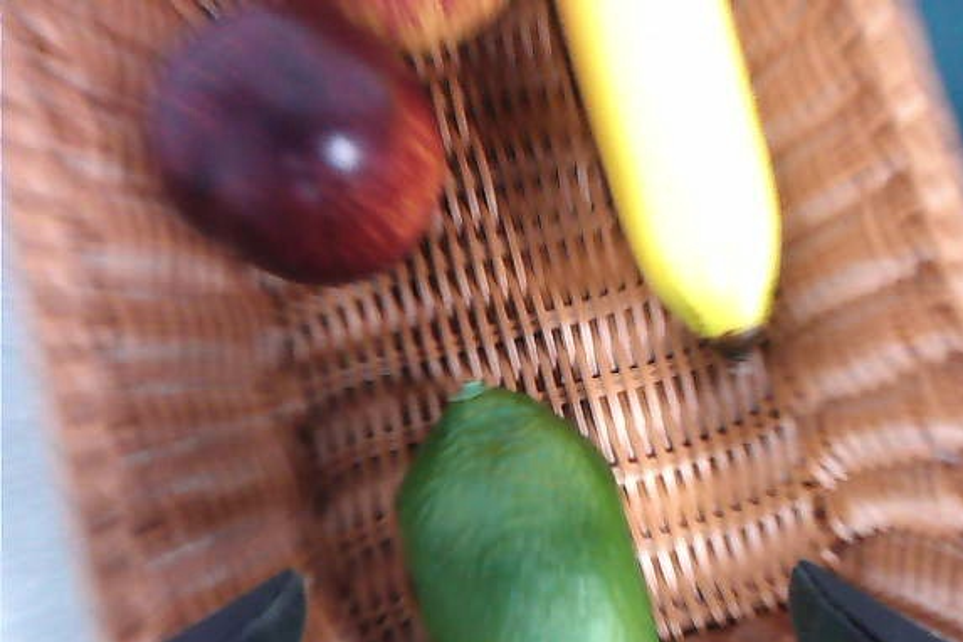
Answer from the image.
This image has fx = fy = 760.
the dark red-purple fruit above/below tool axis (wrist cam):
up by 3 in
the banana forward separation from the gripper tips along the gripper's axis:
3 in
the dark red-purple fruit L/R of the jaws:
left
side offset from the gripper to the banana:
right by 1 in
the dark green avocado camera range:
6 in
